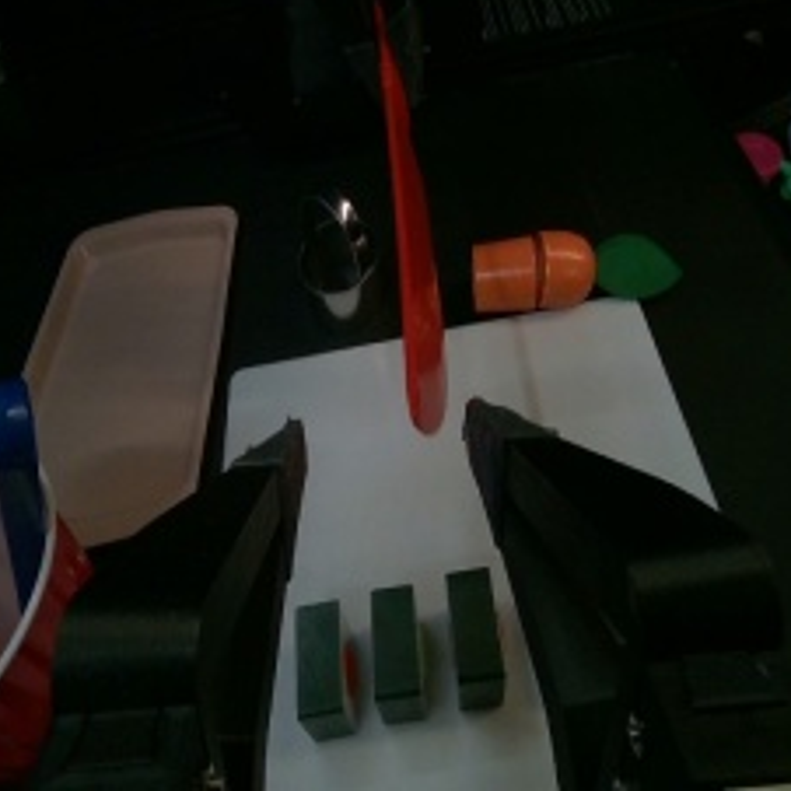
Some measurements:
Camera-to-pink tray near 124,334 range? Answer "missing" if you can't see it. Close to 392 mm.
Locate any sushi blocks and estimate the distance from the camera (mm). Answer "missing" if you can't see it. 376,649, 226 mm
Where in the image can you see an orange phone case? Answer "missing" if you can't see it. missing
